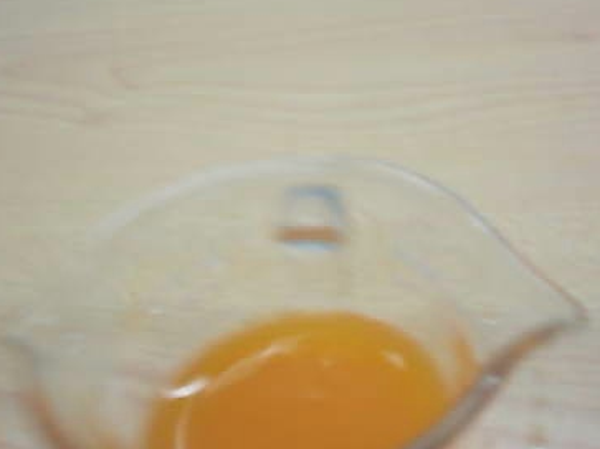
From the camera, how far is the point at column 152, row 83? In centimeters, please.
The camera is 27.6 cm from the point at column 152, row 83.
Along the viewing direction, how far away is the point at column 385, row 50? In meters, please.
0.272 m, roughly.
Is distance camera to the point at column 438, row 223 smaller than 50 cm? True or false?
true
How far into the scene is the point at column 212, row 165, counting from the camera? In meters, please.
Roughly 0.229 m.
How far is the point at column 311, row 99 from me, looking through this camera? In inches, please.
That's 9.9 in.
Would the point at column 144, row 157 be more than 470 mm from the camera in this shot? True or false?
false
